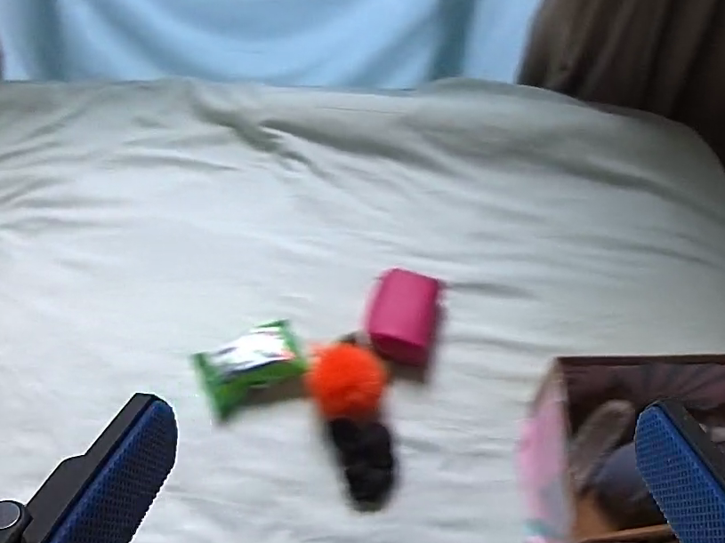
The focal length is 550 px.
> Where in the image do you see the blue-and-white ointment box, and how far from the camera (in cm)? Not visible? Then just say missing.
missing
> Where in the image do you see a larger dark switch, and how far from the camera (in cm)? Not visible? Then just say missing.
missing
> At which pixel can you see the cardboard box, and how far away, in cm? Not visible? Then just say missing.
x=537, y=475, 46 cm
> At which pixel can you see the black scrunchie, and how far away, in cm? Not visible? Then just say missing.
x=364, y=467, 48 cm
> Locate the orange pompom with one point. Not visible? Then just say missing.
x=348, y=379
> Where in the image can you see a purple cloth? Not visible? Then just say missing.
missing
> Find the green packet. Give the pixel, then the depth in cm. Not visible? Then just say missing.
x=248, y=364, 51 cm
